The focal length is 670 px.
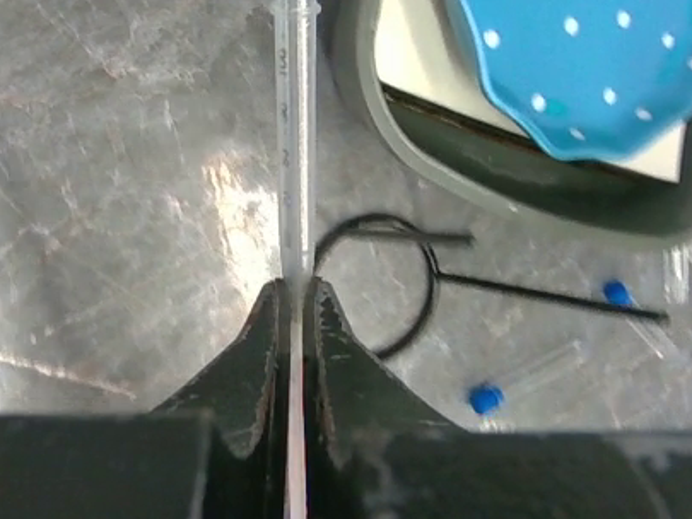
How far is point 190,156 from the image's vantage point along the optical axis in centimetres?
29.8

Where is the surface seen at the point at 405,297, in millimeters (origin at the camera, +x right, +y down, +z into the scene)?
(32, 20, 370)

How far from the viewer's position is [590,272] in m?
0.431

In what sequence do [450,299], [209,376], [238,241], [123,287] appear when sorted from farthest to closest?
1. [450,299]
2. [238,241]
3. [123,287]
4. [209,376]

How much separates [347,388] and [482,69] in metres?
0.227

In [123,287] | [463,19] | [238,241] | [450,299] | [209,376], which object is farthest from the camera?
[450,299]

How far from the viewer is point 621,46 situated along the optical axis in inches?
13.35

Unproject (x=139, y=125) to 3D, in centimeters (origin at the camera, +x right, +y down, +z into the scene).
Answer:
(-9.0, -5.9, 28.5)

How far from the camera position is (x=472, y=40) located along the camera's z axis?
0.281 m

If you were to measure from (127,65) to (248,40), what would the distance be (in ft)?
0.185

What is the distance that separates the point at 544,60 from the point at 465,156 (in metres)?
0.061

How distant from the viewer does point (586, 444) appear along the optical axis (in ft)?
0.115

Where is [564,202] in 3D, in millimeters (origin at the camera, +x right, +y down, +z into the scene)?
(123, -33, 383)

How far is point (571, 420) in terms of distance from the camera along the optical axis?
451 millimetres

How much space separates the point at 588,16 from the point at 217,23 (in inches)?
7.03

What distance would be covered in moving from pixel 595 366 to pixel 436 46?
0.826 feet

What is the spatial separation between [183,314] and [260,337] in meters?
0.216

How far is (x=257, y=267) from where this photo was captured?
0.325 metres

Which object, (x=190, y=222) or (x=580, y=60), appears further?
(x=580, y=60)

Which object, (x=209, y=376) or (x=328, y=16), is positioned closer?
(x=209, y=376)

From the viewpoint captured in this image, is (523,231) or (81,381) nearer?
(81,381)

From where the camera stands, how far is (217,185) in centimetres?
30.7

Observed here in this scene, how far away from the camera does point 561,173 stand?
1.259 feet
